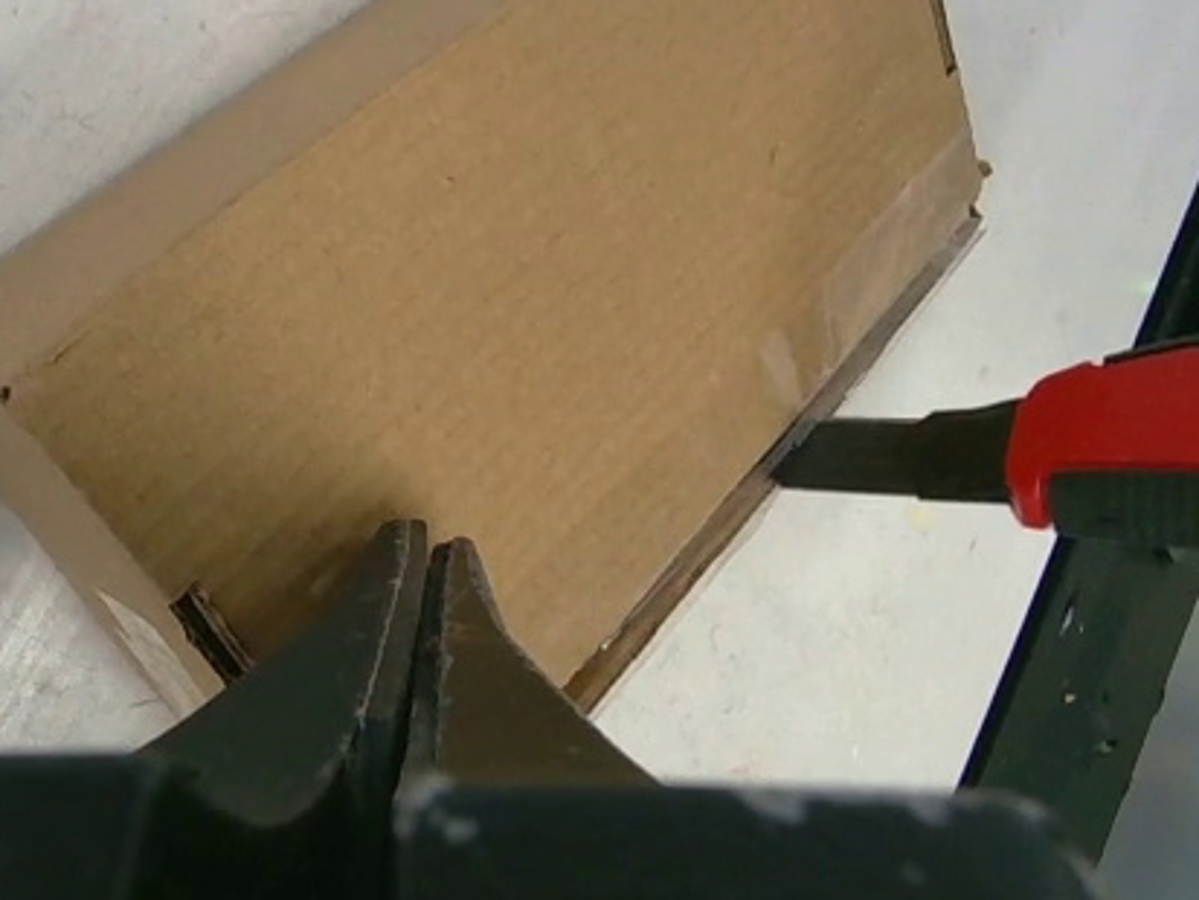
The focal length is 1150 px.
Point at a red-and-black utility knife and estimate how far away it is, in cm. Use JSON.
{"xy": [1188, 445], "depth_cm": 15.7}
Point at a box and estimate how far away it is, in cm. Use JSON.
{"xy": [518, 262], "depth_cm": 15.7}
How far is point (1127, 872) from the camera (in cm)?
51.2
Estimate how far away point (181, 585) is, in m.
0.13
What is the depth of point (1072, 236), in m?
0.38
